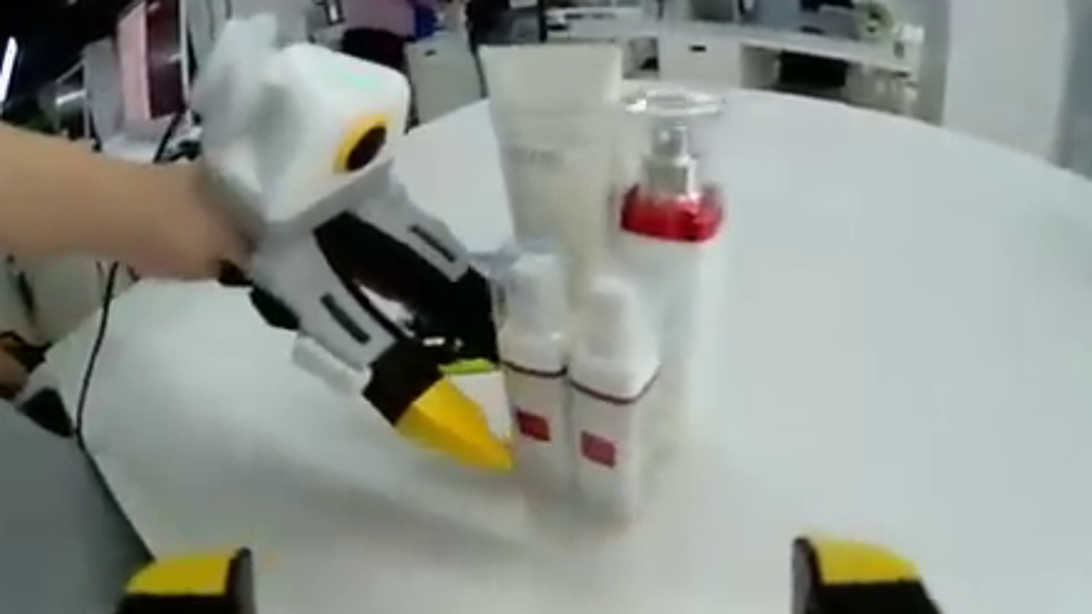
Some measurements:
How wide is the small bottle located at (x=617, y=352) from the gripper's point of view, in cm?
2.8 centimeters
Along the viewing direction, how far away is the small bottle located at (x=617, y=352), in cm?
16.9 centimeters
